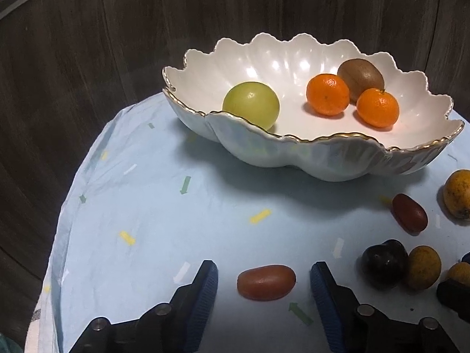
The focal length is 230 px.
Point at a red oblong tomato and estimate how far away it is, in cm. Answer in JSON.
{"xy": [267, 282], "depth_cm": 11.0}
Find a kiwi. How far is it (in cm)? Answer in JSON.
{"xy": [361, 73], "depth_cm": 21.2}
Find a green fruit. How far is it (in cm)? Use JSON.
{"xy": [251, 105], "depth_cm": 16.2}
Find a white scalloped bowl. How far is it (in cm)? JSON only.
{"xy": [334, 164], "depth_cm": 11.5}
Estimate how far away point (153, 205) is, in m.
0.153
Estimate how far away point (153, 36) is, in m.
0.286
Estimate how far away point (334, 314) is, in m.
0.075
